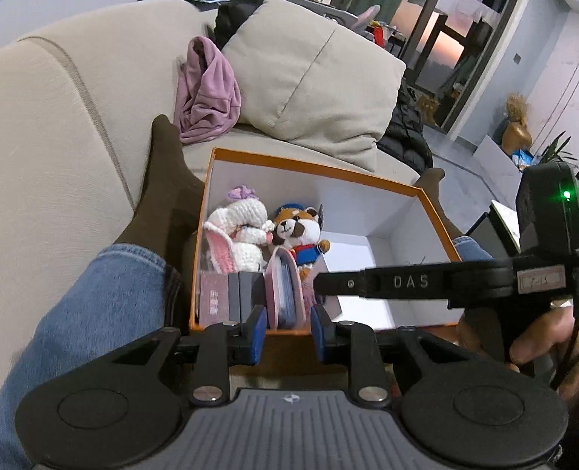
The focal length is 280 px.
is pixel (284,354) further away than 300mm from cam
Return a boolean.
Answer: false
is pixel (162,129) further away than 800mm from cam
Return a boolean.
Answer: false
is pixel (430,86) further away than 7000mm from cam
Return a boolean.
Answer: false
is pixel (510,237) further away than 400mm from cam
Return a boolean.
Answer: true
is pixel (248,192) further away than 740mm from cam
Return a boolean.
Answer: false
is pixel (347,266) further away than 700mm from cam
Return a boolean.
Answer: false
